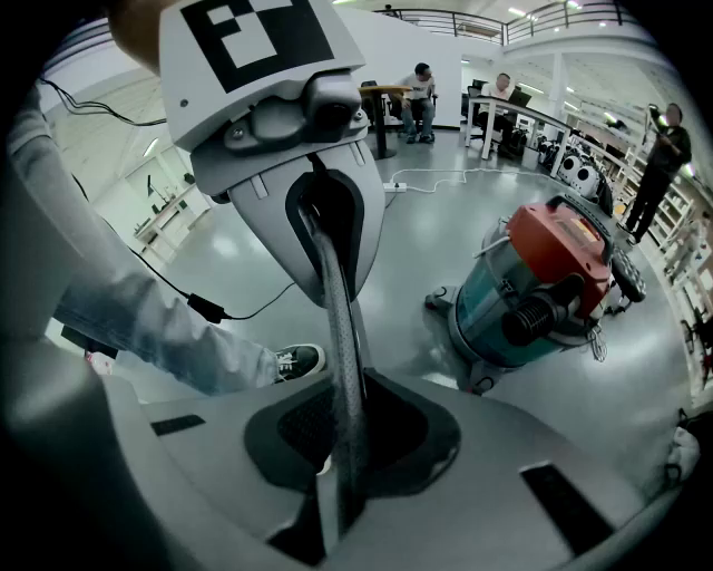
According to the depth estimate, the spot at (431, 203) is 87.3 centimeters from the camera.
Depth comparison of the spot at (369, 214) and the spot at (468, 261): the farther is the spot at (468, 261).
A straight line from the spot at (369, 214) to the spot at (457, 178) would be 140.4 centimeters long.
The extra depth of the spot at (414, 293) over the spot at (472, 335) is 21.8 centimeters.
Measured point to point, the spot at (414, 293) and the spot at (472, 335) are 24.8 centimeters apart.
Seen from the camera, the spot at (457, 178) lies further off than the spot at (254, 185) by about 96.0 centimeters.
